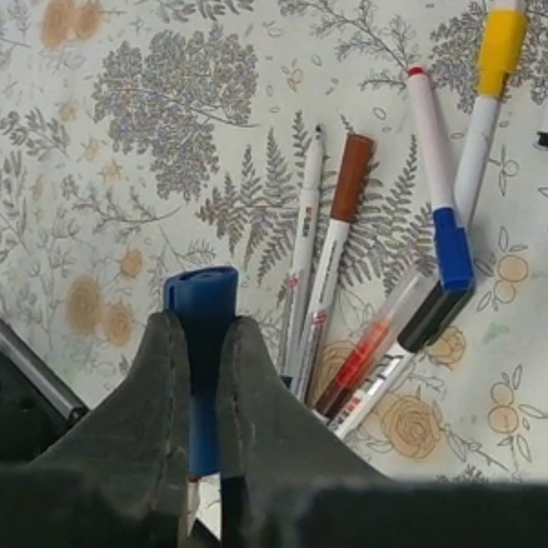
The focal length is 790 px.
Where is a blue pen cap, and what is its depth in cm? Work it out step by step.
Location: (456, 272)
Endpoints: (446, 207), (459, 290)
Size in the image = √((459 − 446)² + (290 − 207)²) = 84 px
Real size ≈ 3.5 cm
Distance = focal length × real size ÷ size in the image = 790 × 3.5 ÷ 84 = 32.9 cm
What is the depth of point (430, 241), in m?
0.349
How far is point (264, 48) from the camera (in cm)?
43.4
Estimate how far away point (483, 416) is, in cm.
32.4
